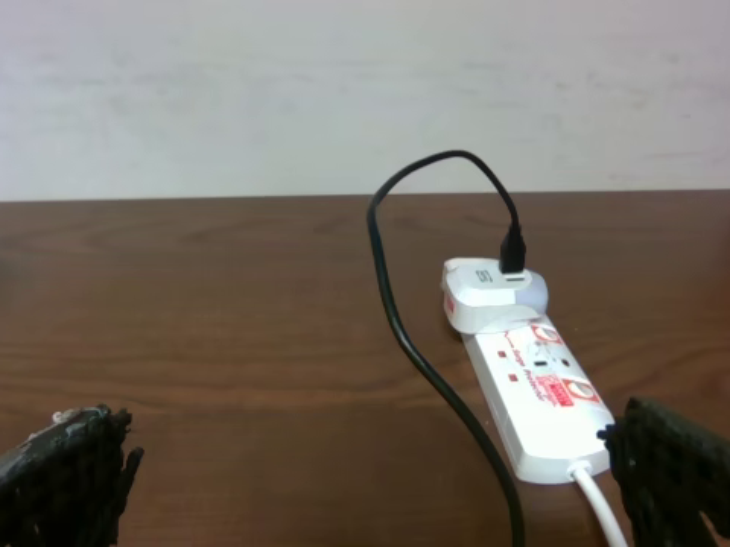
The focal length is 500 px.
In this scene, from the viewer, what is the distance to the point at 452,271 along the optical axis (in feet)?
1.185

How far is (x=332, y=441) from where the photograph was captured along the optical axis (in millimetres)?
299

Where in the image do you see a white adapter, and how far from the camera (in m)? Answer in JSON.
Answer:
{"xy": [493, 292], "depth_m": 0.342}

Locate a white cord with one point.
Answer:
(598, 502)

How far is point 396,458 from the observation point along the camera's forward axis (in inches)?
11.34

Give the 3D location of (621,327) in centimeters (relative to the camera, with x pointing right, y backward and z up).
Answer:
(20.7, -40.0, -4.4)

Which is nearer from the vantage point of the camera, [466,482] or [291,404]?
[466,482]

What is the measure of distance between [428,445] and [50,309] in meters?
0.336

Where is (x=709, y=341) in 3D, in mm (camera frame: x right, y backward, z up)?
(269, -387, -53)

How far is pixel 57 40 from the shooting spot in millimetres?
508

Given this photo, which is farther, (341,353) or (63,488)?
(341,353)

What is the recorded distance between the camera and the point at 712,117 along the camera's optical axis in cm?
60.7

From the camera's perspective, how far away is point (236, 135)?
0.575 metres

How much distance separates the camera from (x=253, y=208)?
0.588 metres

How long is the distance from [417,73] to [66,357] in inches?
17.56

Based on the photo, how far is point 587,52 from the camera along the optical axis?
1.824 feet

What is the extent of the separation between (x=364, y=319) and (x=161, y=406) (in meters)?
0.163

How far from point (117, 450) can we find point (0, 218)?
0.618m

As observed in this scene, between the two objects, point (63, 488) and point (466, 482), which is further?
point (466, 482)
